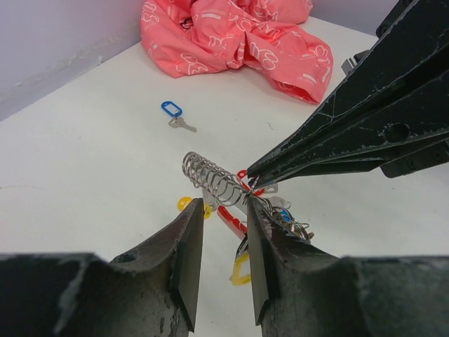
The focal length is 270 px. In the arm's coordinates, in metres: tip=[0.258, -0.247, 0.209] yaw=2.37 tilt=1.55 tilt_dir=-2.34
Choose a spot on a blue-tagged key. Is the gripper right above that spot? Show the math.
Blue-tagged key: at (175, 114)
Spot straight below the gripper: (238, 294)
Gap right in the image ~ -0.098 m
Gap up in the image ~ 0.290 m
Image right, in the arm's axes = (cos(yaw), sin(yaw)) = (cos(2.37), sin(2.37)) = (-0.717, 0.697)
Image up, in the arm's axes = (-sin(yaw), cos(yaw)) = (-0.697, -0.717)
Move = gap right * image right + gap up * image up = -0.098 * (-0.717, 0.697) + 0.290 * (-0.697, -0.717) = (-0.132, -0.276) m
Goal = tip + move = (0.258, -0.247) + (-0.132, -0.276) = (0.126, -0.523) m
Distance to move = sqrt((-0.132)**2 + (-0.276)**2) = 0.306 m
Lined up (within 0.02 m)? 0.306 >= 0.02, so no
